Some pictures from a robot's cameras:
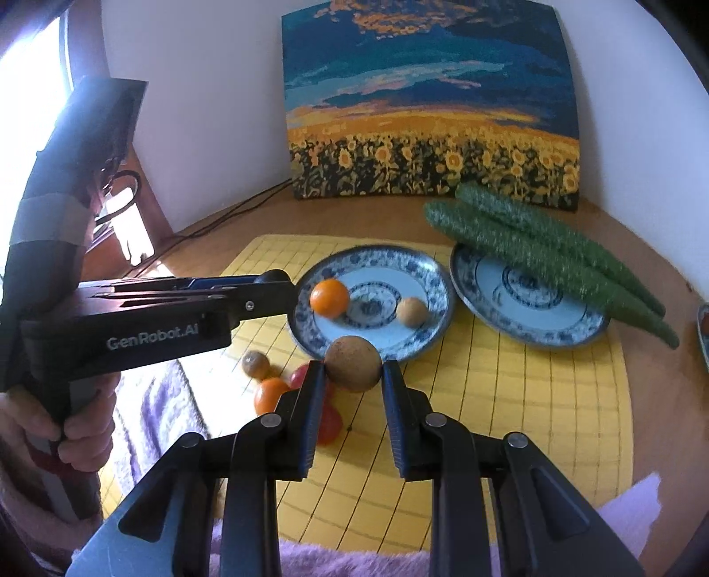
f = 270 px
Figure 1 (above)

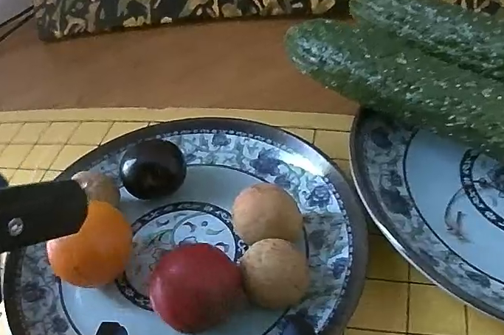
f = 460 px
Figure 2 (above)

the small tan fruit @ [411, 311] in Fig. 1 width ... 26 millimetres
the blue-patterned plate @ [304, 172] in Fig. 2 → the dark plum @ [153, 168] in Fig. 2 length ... 66 millimetres
